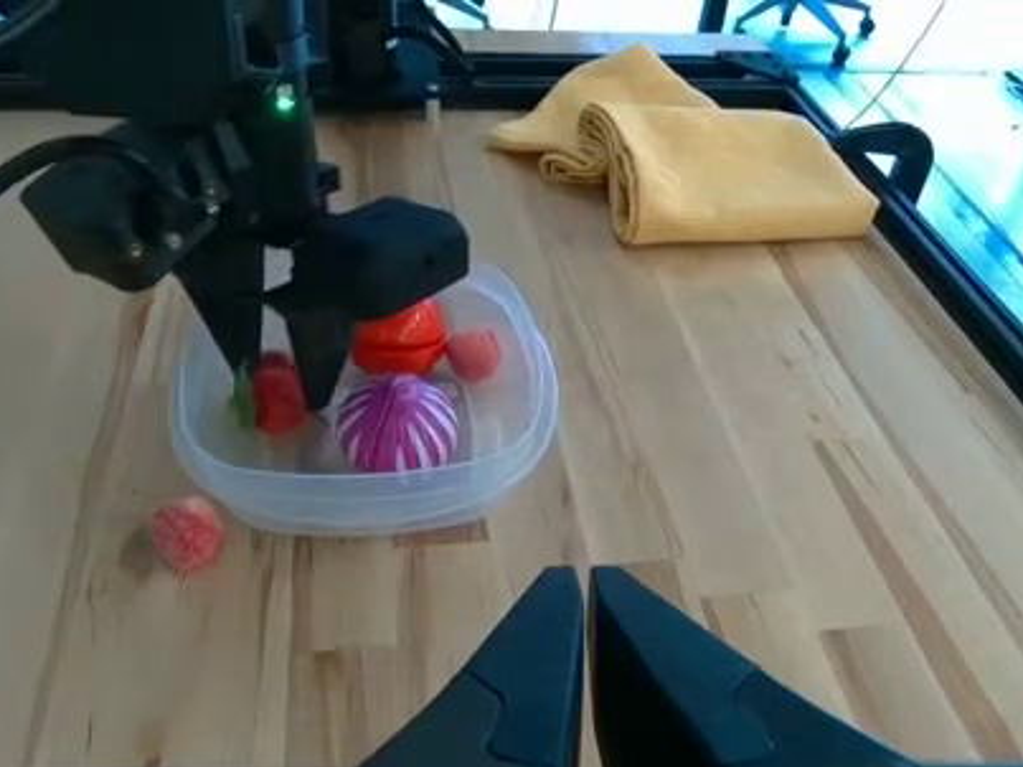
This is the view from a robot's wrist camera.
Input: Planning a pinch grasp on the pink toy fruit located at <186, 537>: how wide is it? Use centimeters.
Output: 2.9cm
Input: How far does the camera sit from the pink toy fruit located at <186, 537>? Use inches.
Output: 13.8in
